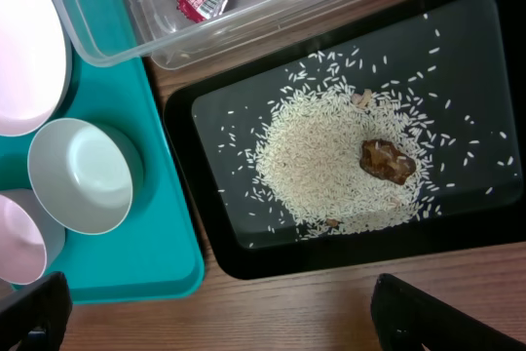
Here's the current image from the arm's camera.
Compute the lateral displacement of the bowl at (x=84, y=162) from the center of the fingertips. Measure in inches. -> Left: 6.0 inches
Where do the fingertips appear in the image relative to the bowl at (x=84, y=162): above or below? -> Below
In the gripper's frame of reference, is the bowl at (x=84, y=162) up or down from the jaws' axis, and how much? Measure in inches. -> Down: 2.5 inches
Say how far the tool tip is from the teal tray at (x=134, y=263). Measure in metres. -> Roughly 0.318 metres
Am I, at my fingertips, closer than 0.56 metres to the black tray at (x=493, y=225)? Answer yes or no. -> Yes
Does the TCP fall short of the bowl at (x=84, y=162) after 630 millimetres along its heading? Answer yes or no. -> No
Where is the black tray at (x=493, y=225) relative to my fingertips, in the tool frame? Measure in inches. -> Right: 8.5 inches, down: 2.7 inches, forward: 5.5 inches
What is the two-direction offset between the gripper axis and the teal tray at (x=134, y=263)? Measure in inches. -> Left: 4.1 inches, down: 7.4 inches
